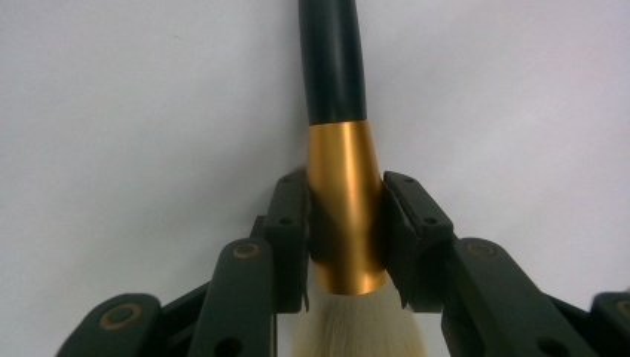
what depth is the spot at pixel (614, 113) at
Roughly is fine. Tell me briefly.
Approximately 147 mm.
The spot at pixel (382, 27) or the spot at pixel (317, 241), which one's closer? Tell me briefly.
The spot at pixel (317, 241).
What distance is there between the spot at pixel (343, 17) and the spot at pixel (49, 278)? Roughly is fine. Tell me briefly.
Just about 118 mm.
